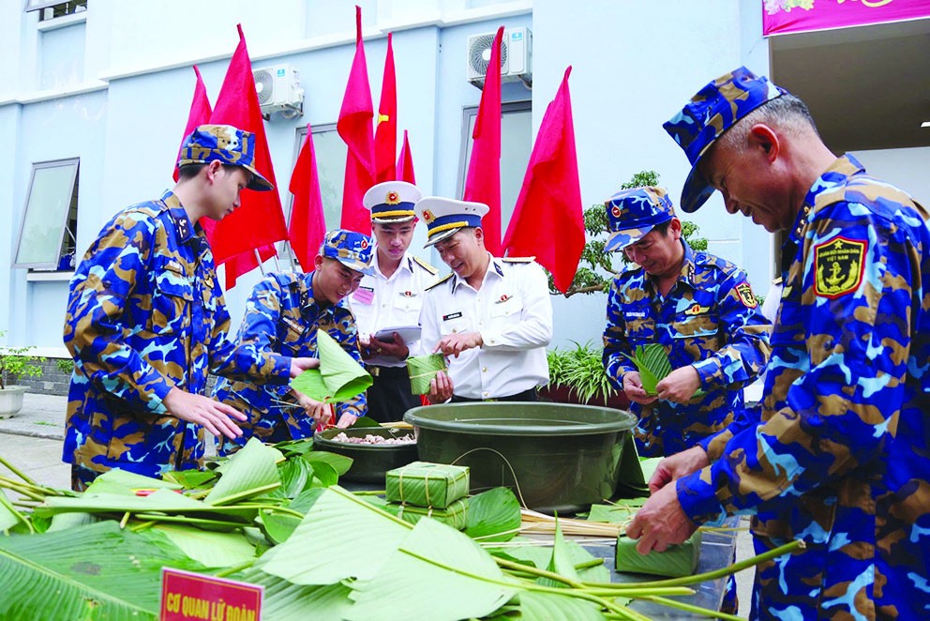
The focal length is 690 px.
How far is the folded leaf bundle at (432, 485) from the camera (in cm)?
122.1
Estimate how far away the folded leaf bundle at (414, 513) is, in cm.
120.5
